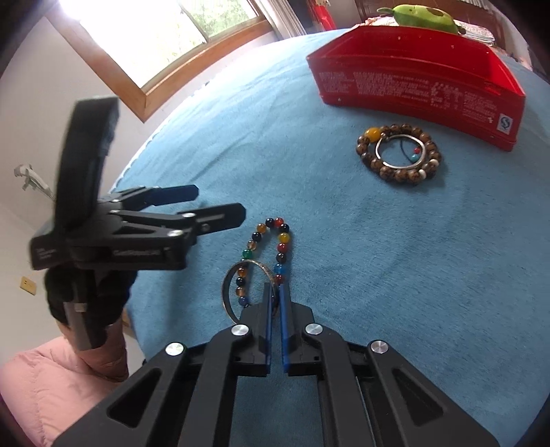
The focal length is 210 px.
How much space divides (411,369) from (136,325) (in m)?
0.270

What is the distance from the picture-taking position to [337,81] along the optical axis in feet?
0.607

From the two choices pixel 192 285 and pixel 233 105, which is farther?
pixel 233 105

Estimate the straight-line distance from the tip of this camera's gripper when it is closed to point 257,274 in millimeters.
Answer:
37

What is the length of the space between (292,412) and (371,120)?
0.873ft

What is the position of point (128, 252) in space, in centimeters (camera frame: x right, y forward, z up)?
(-7.9, 9.4, -1.0)

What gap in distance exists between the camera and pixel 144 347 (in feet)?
0.588

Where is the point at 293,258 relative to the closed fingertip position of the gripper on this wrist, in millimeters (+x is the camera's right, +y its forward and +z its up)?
(12, 26, 19)

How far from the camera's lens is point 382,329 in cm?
10.6

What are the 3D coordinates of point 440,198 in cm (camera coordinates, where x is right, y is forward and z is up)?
(12.3, 12.0, 2.6)

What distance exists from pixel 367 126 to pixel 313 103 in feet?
0.313

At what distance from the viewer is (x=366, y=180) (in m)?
0.156

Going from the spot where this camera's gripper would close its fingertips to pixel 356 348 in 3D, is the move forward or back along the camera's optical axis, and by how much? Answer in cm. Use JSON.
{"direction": "back", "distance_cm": 5.8}

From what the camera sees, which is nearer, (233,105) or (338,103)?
(338,103)

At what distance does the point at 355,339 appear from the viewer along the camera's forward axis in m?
0.110

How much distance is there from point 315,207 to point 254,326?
0.109 metres

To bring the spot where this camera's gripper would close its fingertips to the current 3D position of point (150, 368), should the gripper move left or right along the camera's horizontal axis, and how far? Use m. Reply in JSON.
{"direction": "left", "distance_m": 0.044}

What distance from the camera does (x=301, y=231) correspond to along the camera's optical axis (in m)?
0.162

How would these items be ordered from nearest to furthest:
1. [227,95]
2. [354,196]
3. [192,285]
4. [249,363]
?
1. [249,363]
2. [354,196]
3. [192,285]
4. [227,95]

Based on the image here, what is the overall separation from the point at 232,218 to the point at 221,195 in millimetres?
88

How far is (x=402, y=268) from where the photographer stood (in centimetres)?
11.6

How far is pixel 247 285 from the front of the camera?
162mm

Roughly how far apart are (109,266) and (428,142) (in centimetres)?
24.9

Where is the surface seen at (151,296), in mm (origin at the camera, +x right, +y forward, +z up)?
(-143, 207, -72)

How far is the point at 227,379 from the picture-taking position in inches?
2.11

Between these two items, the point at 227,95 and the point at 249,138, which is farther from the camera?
the point at 227,95

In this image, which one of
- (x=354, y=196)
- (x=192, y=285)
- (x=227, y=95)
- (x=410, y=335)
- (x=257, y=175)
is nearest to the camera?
(x=410, y=335)
